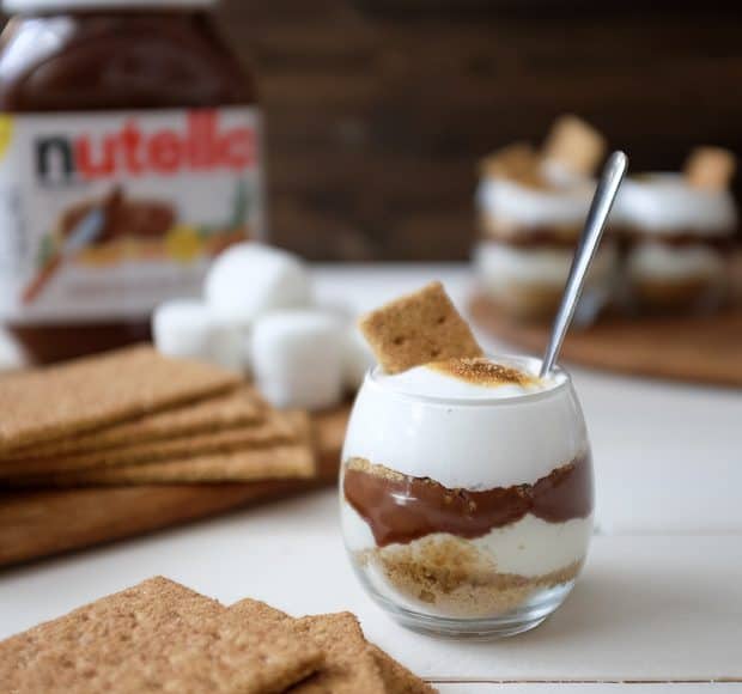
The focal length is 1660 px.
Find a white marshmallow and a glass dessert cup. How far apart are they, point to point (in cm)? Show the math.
White marshmallow: at (256, 282), depth: about 62.6 cm
Glass dessert cup: at (467, 503), depth: about 41.1 cm
Gap in the image plane: about 9.2 cm
Depth gap = 62.6 - 41.1 = 21.5 cm
Straight-line distance = sqrt(gap in the image plane^2 + depth gap^2) = sqrt(9.2^2 + 21.5^2) = 23.4 cm
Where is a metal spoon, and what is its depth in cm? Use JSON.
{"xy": [585, 253], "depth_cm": 43.1}
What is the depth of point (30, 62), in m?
0.63
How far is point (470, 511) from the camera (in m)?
0.41
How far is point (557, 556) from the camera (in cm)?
42.2
